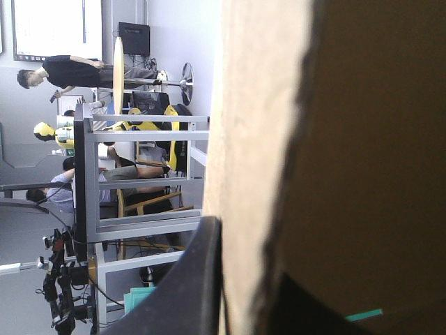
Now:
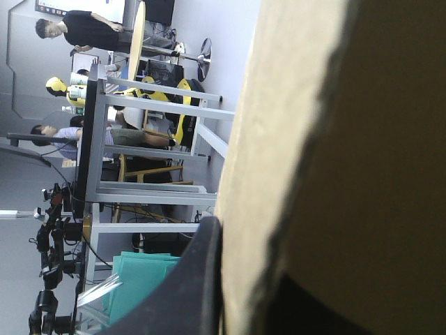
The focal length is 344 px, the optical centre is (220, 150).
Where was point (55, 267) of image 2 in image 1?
[66, 315]
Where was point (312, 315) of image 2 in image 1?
on the gripper
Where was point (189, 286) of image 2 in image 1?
on the gripper
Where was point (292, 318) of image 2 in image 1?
on the gripper
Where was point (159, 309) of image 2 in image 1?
on the gripper
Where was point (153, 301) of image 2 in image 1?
on the gripper
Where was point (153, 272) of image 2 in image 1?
hidden
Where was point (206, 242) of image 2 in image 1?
on the gripper
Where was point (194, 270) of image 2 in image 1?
on the gripper
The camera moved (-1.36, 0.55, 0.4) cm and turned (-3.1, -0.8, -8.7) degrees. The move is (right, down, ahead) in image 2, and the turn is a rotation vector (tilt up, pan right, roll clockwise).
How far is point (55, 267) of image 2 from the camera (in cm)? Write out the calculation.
Same point in image 1: (66, 315)
Lens distortion: small
Without the rotation = (66, 315) rotated by (3.1, 0.8, 8.7) degrees = (54, 268)
Shift in x = 54 - 55 = -1 px, too small to triangulate
Estimated depth ~ 306.4 cm
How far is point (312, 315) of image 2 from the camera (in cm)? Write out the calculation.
Same point in image 1: it moves with the camera, so can't triangulate
Estimated depth ~ 6.3 cm
